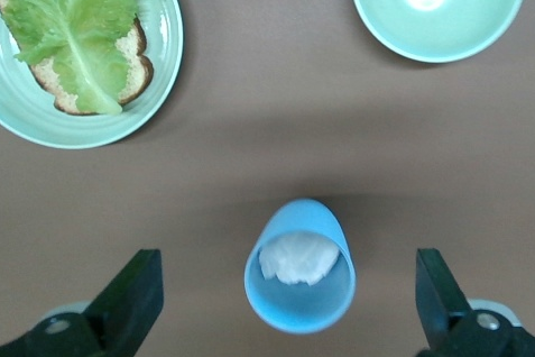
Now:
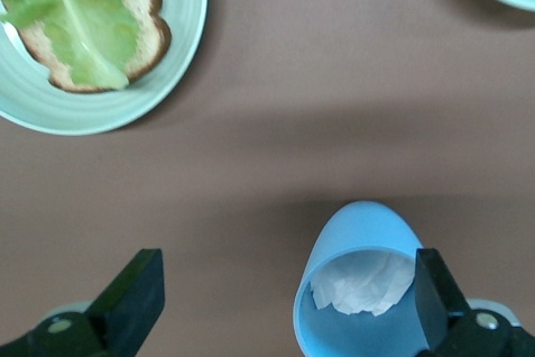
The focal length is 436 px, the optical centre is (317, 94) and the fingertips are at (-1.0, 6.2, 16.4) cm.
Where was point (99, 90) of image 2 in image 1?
[95, 113]
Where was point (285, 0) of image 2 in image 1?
[243, 43]
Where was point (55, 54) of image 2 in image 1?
[61, 85]
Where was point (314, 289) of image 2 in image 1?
[262, 265]
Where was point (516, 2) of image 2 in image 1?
[411, 55]
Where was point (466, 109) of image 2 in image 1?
[382, 128]
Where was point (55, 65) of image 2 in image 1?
[59, 93]
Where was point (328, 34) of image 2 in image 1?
[276, 70]
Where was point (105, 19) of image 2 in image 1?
[103, 59]
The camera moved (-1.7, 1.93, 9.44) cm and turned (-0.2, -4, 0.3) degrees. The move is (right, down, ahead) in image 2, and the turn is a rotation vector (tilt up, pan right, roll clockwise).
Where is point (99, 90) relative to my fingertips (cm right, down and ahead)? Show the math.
Match in image 1: (95, 113)
Lens distortion: small
With the camera's turn undone = (95, 113) rotated by (0.2, 4, -0.3) degrees = (132, 112)
Disparity in x = 132 - 99 = 33 px
Pixels from centre = 132 - 317 = -185 px
Depth = (focal length * move right - pixels from centre * move ahead) / disparity = (436 * (-1.7) - (-185) * 9.44) / 33 = (-741.2 - (-1746.4)) / 33 = 1005.2 / 33 = 30.5 cm
Right of the camera = (x - centre x) * depth / focal length = (99 - 317) * 30.5 / 436 = -15.2 cm
Down from the camera = (y - centre y) * depth / focal length = (90 - 94) * 30.5 / 436 = -0.3 cm
From the fingertips = (right, down, depth) - fingertips = (-15.2, -0.3, 30.5) - (-1.0, 6.2, 16.4) = (-14.2, -6.5, 14.1) cm
Between the fingers? no
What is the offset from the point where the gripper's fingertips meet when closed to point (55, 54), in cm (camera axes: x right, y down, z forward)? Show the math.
Match in image 1: (61, 85)
Lens distortion: small
With the camera's turn undone = (61, 85) rotated by (0.2, 4, -0.3) degrees = (100, 85)
Disparity in x = 100 - 55 = 45 px
Pixels from centre = 100 - 317 = -217 px
Depth = (focal length * move right - pixels from centre * move ahead) / disparity = (436 * (-1.7) - (-217) * 9.44) / 45 = (-741.2 - (-2048.48)) / 45 = 1307.28 / 45 = 29.1 cm
Right of the camera ~ -17.7 cm
Down from the camera ~ -2.7 cm
From the fingertips = (right, down, depth) - fingertips = (-17.7, -2.7, 29.1) - (-1.0, 6.2, 16.4) = (-16.7, -8.9, 12.7) cm
Between the fingers? no
